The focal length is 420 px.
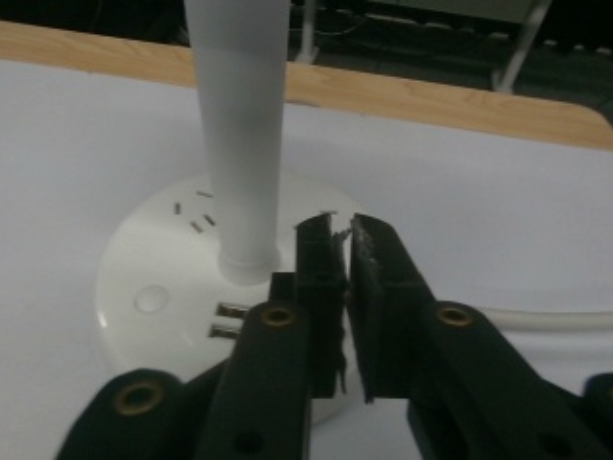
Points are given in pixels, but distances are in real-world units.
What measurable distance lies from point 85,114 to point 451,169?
0.237m

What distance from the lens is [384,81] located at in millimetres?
367

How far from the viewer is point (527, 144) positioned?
0.282 m

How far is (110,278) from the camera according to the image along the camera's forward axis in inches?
6.05

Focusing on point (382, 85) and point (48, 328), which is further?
point (382, 85)

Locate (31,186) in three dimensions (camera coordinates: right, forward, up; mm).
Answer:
(-149, 222, 23)

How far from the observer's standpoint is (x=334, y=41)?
1.772 metres

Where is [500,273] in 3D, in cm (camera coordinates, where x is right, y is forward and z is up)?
(9.7, 20.9, -2.1)

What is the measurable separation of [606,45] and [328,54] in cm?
121.3

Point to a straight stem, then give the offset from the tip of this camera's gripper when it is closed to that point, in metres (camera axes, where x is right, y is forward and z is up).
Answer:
(240, 123), offset (-0.024, -0.006, 0.034)

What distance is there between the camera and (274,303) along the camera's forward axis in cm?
7.4

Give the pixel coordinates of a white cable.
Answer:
(585, 319)

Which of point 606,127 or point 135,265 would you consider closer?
point 135,265

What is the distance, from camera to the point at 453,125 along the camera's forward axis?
0.328 metres

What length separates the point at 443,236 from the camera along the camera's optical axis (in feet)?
0.727

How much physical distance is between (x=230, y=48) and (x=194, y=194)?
101 mm

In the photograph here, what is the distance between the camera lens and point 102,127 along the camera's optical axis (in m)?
0.260

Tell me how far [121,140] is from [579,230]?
0.891 ft

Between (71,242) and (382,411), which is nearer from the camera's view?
(382,411)
